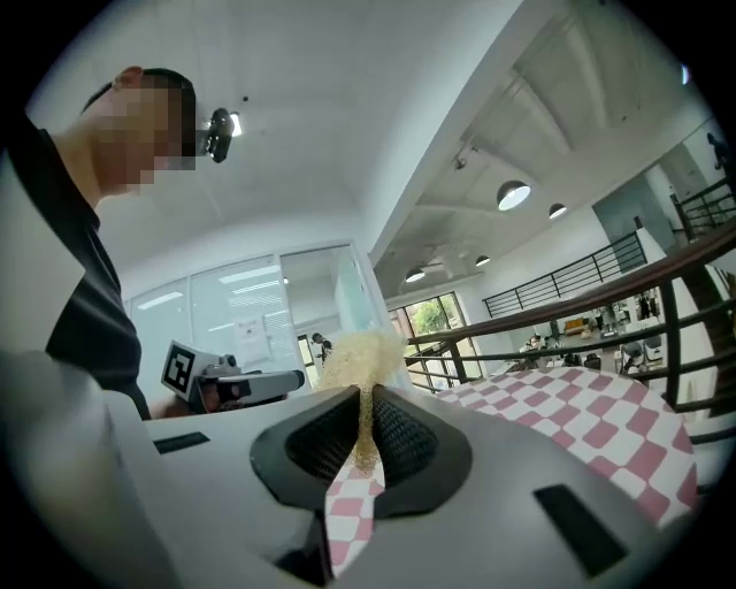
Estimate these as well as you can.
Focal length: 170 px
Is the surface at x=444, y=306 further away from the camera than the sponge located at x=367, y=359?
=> Yes
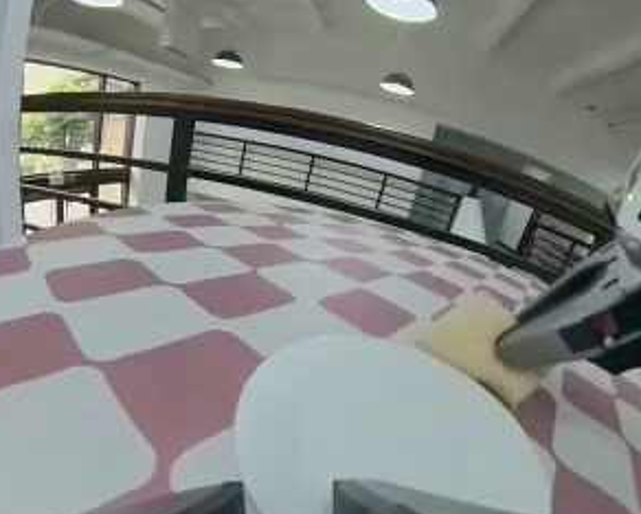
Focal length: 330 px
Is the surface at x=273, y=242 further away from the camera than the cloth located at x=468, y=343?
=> Yes
